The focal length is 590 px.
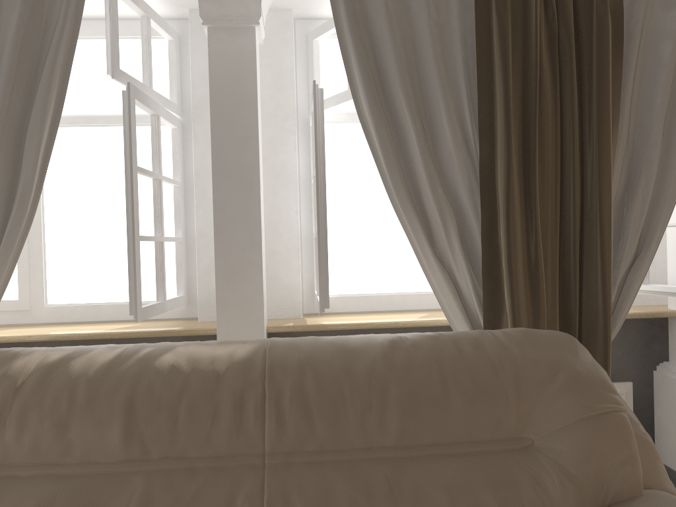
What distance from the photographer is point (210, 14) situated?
2.42 meters

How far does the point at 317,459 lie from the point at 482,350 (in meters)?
0.51

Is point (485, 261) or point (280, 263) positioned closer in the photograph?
point (485, 261)

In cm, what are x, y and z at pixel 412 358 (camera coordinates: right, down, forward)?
(19, 27, 150)

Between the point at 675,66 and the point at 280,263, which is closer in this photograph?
the point at 675,66

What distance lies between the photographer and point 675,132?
2232 mm

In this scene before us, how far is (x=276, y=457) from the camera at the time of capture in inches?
53.1

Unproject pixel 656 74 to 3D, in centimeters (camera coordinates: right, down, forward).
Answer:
(120, -67, 221)

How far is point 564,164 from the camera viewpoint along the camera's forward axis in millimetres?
2153

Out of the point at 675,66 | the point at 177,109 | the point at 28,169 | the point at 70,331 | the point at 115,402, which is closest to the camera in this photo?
the point at 115,402

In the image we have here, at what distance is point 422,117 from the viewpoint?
2.19m

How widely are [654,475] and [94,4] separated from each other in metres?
2.86

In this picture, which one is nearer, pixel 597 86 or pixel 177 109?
pixel 597 86

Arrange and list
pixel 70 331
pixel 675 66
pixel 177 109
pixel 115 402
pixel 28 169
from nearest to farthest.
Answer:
pixel 115 402, pixel 28 169, pixel 675 66, pixel 70 331, pixel 177 109

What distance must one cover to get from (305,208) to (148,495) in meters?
1.86

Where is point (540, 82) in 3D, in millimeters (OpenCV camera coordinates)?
(731, -617, 2116)

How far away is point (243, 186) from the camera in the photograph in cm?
247

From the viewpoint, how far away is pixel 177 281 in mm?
2877

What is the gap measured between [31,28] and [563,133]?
1942mm

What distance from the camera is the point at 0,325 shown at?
2875 mm

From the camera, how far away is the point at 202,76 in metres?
2.81

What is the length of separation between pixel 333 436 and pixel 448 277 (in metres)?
0.96

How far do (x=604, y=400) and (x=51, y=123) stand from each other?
197 cm
